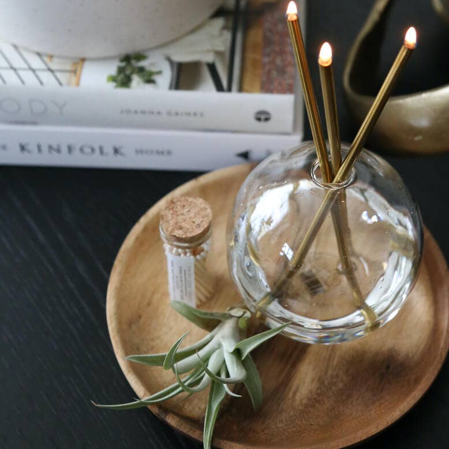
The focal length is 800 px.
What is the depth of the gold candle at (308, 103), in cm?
36.6
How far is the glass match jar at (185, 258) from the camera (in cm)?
45.3
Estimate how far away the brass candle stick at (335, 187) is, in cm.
38.8
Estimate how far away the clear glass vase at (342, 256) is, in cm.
43.5
